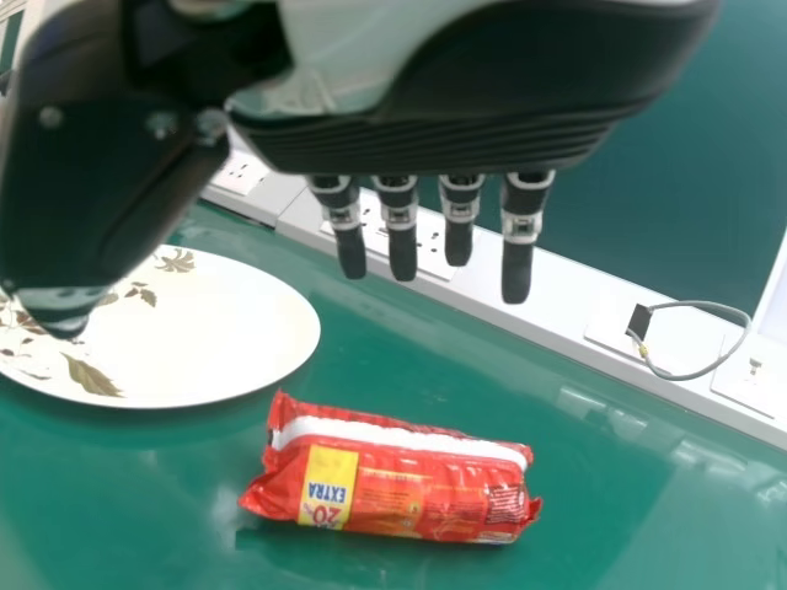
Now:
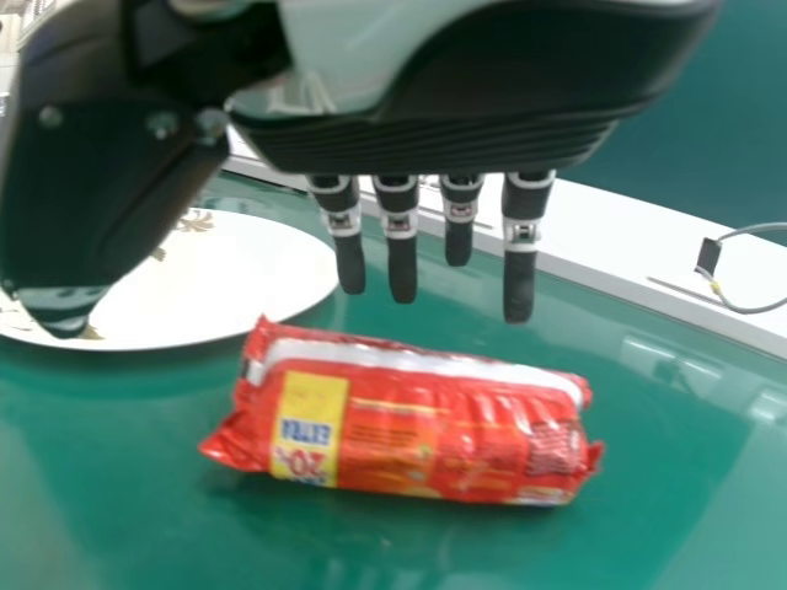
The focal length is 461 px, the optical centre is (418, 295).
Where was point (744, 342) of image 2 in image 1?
[666, 398]
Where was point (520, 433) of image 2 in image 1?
[483, 494]
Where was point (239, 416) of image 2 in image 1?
[269, 477]
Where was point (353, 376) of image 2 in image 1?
[362, 450]
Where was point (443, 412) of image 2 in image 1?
[427, 478]
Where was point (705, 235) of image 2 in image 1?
[637, 301]
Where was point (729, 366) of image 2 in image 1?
[650, 422]
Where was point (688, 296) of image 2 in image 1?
[619, 357]
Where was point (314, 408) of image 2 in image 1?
[333, 475]
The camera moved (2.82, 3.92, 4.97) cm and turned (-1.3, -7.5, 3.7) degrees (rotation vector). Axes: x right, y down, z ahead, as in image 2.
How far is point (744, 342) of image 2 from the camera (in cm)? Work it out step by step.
Same point in image 1: (666, 398)
Lens distortion: too large to triangulate
Depth by eye ≈ 37.9 cm
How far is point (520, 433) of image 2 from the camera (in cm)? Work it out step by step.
Same point in image 1: (483, 494)
Lens distortion: too large to triangulate
Depth by eye ≈ 15.5 cm
